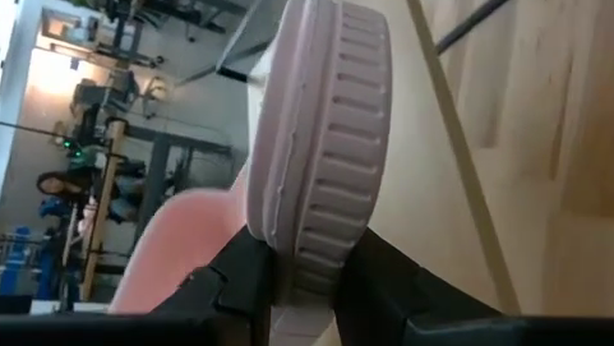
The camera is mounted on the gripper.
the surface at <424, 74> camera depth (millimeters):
217
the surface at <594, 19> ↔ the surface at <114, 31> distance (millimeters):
4493
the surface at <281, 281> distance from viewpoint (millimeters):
87
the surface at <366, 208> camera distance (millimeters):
82
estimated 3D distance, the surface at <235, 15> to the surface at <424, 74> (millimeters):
3659
